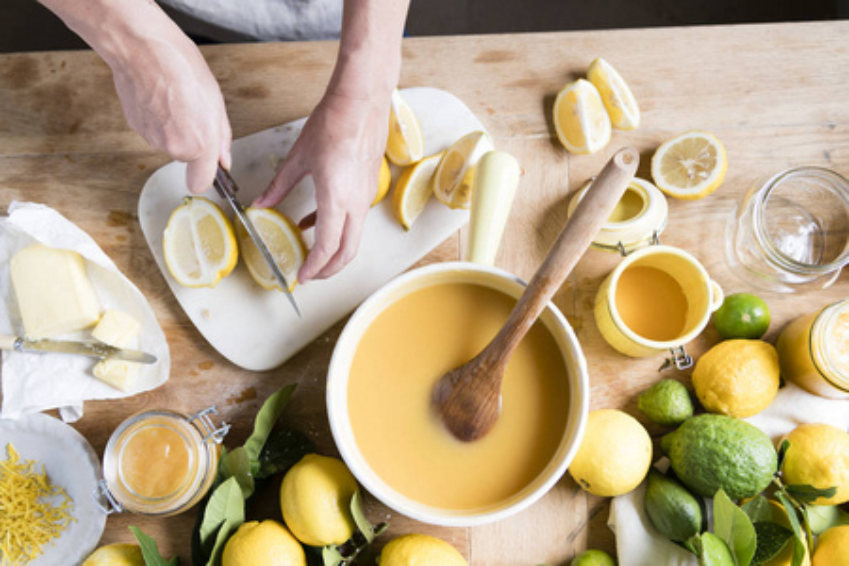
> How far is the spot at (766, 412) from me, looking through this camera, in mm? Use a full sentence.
Relative to the camera, the spot at (766, 412) sits at a depth of 966 millimeters.
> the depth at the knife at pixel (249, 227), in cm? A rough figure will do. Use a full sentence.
In this image, the depth of the knife at pixel (249, 227) is roughly 95 centimeters.
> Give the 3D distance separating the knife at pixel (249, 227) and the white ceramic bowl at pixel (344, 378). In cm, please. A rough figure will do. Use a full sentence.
The segment joining the knife at pixel (249, 227) and the white ceramic bowl at pixel (344, 378) has a length of 16 centimeters.
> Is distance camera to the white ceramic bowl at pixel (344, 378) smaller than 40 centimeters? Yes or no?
No
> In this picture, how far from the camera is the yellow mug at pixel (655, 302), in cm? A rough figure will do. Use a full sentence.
From where the picture was taken, the yellow mug at pixel (655, 302) is about 97 centimeters away.
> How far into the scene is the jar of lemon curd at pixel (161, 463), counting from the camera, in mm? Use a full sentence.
Seen from the camera, the jar of lemon curd at pixel (161, 463) lies at a depth of 921 millimeters.
